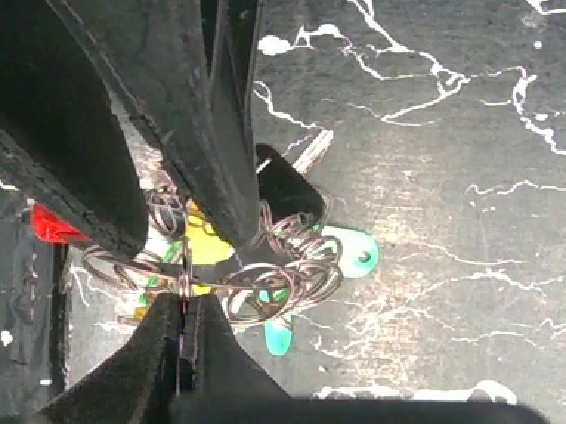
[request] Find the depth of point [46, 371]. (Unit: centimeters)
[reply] around 31 centimeters
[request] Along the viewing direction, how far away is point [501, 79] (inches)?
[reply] around 12 inches
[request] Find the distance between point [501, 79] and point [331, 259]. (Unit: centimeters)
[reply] around 11 centimeters
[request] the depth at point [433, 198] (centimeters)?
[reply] around 30 centimeters
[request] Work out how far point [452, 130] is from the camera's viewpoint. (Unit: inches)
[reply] around 12 inches
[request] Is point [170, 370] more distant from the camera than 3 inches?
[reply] yes
